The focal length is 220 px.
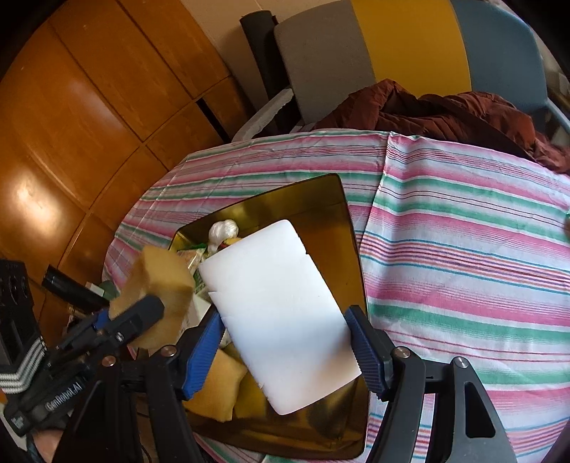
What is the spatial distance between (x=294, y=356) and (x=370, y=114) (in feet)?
1.64

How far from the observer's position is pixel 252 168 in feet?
1.45

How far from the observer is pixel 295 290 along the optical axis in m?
0.11

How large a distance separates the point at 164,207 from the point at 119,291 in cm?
27.9

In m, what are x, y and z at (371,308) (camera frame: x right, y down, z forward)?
(0.088, 0.059, 0.203)

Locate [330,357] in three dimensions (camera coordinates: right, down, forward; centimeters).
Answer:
(2.4, 5.5, 10.1)

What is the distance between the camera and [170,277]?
132 mm

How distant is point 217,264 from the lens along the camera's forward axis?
0.368 feet

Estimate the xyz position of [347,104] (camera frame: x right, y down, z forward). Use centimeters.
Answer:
(15.5, -35.4, 43.6)

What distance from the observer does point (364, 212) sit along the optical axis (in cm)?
25.7

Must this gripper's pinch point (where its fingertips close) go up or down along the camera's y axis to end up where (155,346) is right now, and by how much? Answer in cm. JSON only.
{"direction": "down", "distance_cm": 3.7}

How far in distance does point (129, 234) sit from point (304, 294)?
73.8cm

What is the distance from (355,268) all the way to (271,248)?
0.14 metres

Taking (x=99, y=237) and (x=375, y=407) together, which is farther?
(x=99, y=237)

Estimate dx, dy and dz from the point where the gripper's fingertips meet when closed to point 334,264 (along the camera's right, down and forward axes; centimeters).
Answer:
(5.6, -2.0, 11.0)

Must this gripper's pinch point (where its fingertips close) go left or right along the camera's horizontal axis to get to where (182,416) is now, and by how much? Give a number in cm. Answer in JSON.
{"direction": "left", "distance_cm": 3.0}

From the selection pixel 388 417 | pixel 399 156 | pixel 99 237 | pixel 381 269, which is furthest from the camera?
pixel 99 237

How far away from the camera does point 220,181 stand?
18.82 inches

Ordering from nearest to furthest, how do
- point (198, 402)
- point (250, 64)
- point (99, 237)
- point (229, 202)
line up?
point (198, 402) < point (229, 202) < point (99, 237) < point (250, 64)

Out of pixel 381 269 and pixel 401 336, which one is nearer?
pixel 401 336

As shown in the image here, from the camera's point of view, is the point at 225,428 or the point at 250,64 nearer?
the point at 225,428

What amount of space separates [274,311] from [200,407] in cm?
14.3

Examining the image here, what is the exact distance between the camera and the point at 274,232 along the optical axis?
0.389ft

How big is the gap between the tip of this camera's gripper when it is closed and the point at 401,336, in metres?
0.12

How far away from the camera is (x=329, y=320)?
0.10 m

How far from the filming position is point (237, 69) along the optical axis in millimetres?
1021

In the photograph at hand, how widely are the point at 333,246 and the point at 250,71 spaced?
1.36 m
